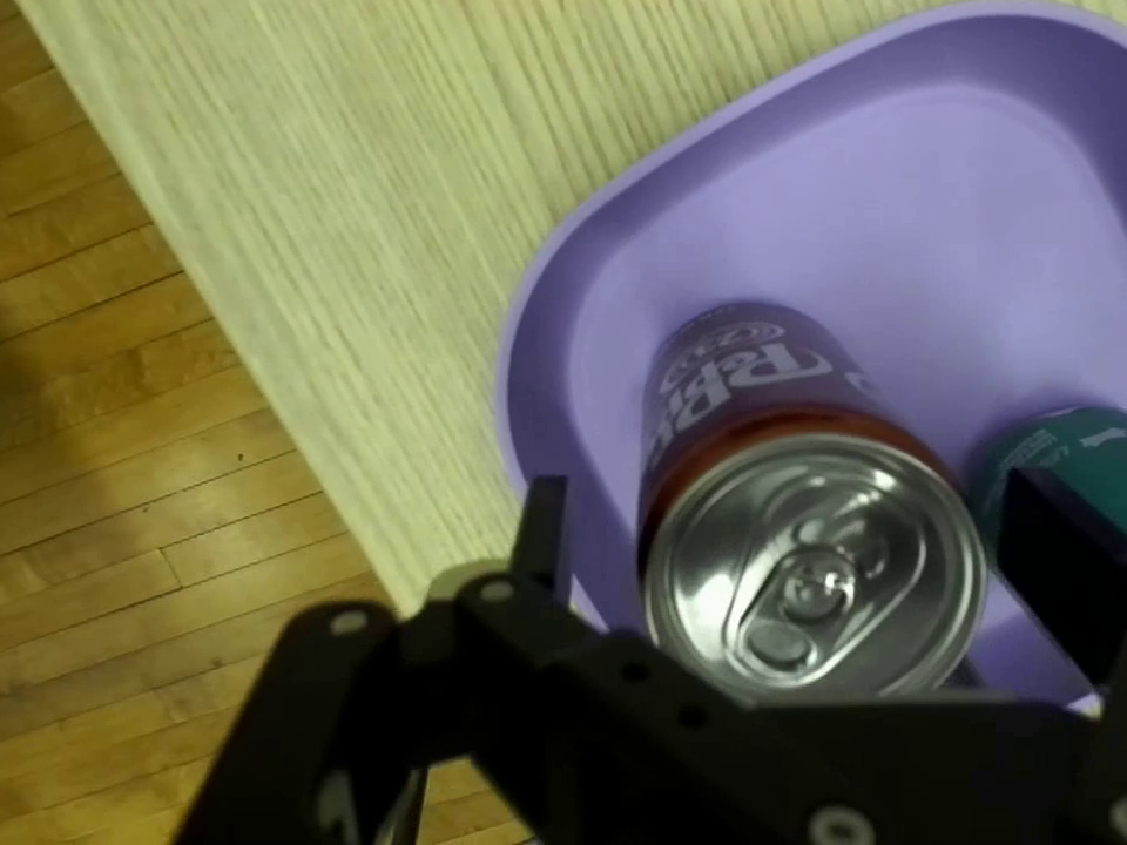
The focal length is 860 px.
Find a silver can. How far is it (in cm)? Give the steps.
Location: (815, 559)
Edge pixels: (646, 568), (986, 568)
Size in the image = 986 - 646 = 340 px
Real size: about 5.6 cm
Depth = focal length * real size / size in the image = 860 * 5.6 / 340 = 14.2 cm
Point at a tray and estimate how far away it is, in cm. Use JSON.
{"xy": [966, 189], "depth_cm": 22.3}
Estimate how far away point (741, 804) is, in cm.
7.3
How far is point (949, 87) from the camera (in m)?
0.216
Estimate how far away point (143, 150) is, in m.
0.231
